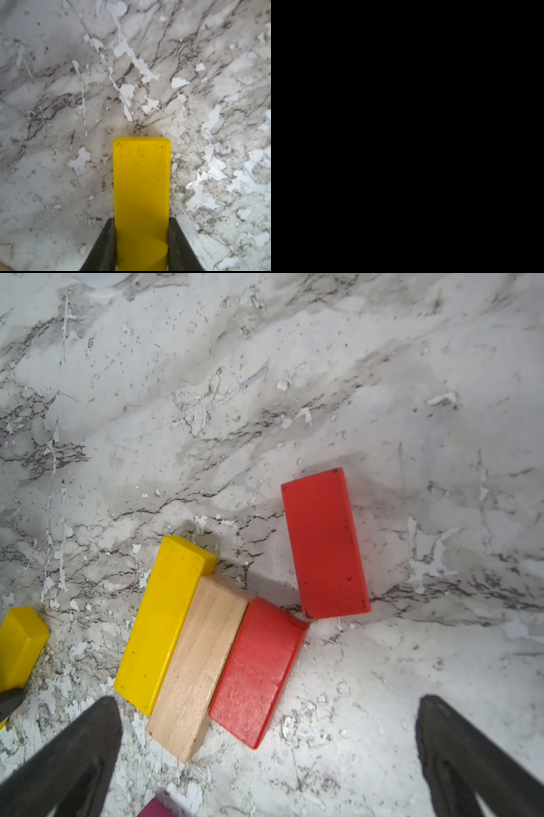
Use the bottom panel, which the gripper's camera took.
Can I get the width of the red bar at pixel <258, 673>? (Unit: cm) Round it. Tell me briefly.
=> Roughly 3 centimeters.
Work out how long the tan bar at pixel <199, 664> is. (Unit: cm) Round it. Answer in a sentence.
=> I make the tan bar at pixel <199, 664> about 9 centimeters.
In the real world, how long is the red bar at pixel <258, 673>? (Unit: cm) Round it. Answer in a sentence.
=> I'd put the red bar at pixel <258, 673> at 6 centimeters.
